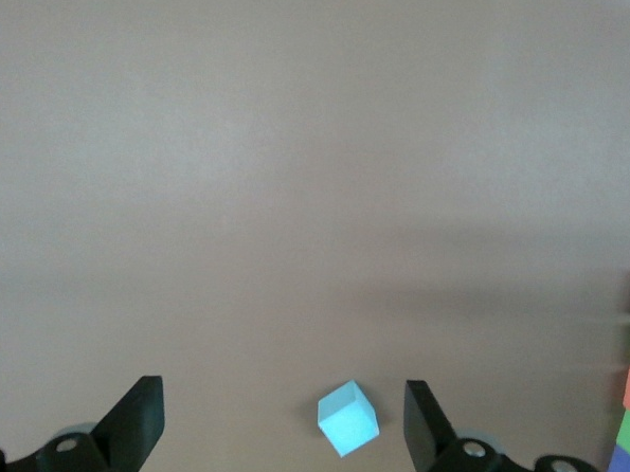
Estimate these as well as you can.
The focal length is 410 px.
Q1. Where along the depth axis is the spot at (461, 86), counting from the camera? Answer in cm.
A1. Somewhere near 53.7 cm.

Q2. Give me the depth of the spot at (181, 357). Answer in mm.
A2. Around 588 mm.

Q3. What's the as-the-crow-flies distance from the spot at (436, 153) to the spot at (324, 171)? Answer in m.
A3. Somewhere around 0.151 m.

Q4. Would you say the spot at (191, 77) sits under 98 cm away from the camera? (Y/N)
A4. Y

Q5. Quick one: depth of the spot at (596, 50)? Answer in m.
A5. About 0.530 m.

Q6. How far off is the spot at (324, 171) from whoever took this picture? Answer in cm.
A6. It's roughly 55.3 cm from the lens.

